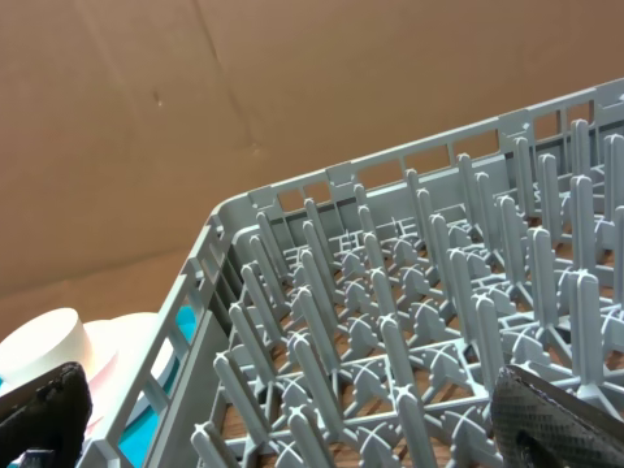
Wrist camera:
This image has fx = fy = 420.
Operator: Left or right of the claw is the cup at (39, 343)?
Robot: left
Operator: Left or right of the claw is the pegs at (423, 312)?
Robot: right
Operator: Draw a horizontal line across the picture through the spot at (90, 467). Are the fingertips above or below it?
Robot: above
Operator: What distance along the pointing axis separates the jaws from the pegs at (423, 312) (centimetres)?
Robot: 19.7
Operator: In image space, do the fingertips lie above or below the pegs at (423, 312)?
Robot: below
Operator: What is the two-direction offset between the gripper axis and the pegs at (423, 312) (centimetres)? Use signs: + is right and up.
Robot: 10.2, -11.9
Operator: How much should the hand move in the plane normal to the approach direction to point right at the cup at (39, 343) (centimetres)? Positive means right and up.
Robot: -21.2, -16.1
